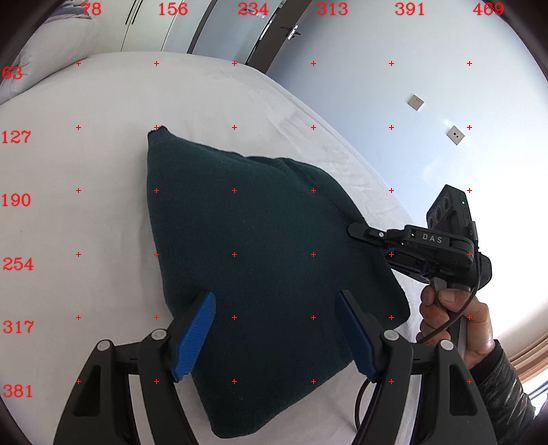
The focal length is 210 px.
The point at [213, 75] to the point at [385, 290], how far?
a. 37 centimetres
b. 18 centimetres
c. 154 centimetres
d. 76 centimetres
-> d.
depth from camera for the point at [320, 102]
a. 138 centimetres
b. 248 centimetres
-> a.
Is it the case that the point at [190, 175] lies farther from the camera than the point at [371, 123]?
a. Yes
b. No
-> b.
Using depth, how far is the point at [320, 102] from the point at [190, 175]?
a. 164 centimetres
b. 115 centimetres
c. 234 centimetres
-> a.
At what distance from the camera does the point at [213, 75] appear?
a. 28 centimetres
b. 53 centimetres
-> b.
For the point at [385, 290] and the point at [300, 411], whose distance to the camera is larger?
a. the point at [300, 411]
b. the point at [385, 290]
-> b.
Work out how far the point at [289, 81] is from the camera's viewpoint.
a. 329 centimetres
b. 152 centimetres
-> b.
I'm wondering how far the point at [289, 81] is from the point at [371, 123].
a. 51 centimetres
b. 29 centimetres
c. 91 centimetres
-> c.
